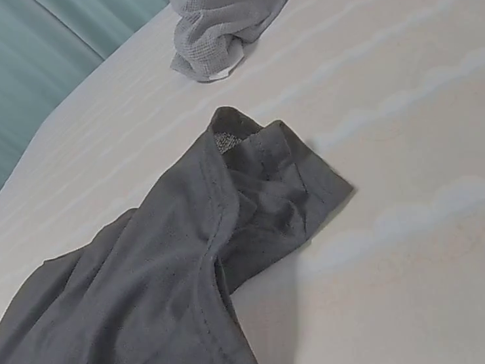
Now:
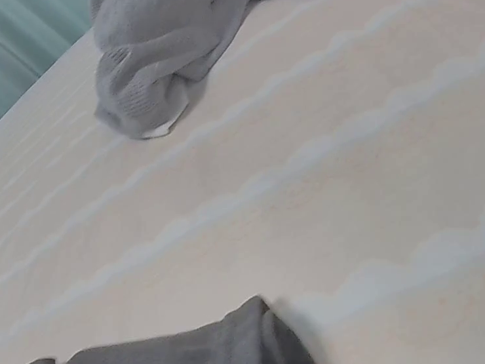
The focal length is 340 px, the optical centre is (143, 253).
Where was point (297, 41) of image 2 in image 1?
[323, 10]
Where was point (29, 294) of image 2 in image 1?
[112, 193]
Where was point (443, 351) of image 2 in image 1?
[393, 141]
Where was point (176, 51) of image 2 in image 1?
[235, 18]
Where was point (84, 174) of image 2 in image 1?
[160, 112]
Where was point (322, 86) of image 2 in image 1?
[335, 33]
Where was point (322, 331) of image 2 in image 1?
[322, 149]
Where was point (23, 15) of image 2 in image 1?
[93, 4]
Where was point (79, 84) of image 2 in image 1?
[150, 58]
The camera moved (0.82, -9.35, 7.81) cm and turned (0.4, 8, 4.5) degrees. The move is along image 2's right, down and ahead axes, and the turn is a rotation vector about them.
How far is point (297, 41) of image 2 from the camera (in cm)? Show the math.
Same point in image 1: (323, 10)
Lens distortion: too large to triangulate
Depth by eye ≈ 20.3 cm
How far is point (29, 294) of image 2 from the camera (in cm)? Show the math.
Same point in image 1: (112, 193)
Lens distortion: small
Corrected for the turn = (112, 193) rotated by (-0.4, -8, -4.5) degrees = (59, 199)
Disparity in y = 199 − 294 = -95 px
Pixels from centre = 199 − 253 = -54 px
Depth = (focal length × move down − pixels from centre × move ahead) ÷ disparity = (340 × (-9.35) − (-54) × 7.81) ÷ (-95) = (-3179 − (-421.74)) ÷ (-95) = -2757.26 ÷ (-95) = 29.0 cm
